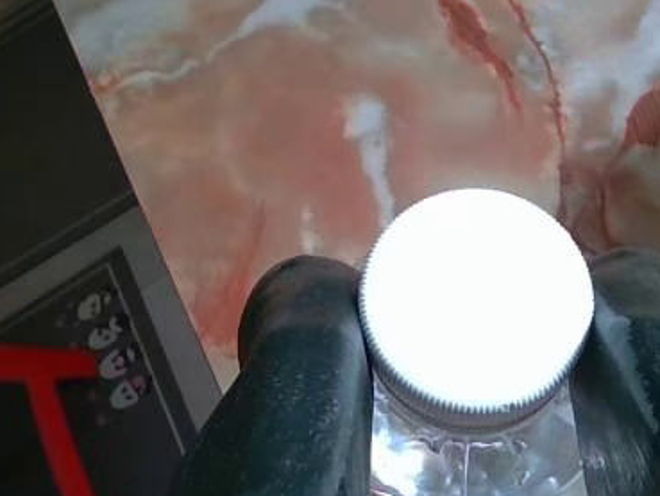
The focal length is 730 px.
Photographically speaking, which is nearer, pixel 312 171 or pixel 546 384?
pixel 546 384

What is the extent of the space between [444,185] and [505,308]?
158mm

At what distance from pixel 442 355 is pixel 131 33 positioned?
0.258 m

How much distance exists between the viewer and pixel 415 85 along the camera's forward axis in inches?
9.87

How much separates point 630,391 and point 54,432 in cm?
95.4

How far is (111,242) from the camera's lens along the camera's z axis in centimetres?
109.0

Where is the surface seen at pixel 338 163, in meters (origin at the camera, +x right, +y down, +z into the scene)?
(0.004, -0.029, 0.252)

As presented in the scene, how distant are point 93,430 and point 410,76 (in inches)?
35.08

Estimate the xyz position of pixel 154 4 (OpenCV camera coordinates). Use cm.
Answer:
(-7.0, -9.8, 30.1)

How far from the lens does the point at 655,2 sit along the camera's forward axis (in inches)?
9.08

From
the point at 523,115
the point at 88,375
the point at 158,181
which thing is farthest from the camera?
the point at 88,375

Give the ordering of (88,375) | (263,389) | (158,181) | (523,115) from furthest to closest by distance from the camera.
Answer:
(88,375), (158,181), (523,115), (263,389)

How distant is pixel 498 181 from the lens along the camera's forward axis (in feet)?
0.756

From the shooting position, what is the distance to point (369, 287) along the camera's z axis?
0.085 metres

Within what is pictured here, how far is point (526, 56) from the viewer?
24.0 cm

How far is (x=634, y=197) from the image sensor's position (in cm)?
21.4

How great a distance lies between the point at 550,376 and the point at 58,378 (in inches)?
38.95

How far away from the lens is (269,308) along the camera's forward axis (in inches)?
3.30

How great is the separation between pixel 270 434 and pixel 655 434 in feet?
0.109

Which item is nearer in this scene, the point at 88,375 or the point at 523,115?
the point at 523,115

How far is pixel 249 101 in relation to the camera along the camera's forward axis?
0.891 ft

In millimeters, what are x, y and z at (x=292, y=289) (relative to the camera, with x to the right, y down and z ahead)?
(-4, 5, 86)

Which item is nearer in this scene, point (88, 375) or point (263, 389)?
point (263, 389)
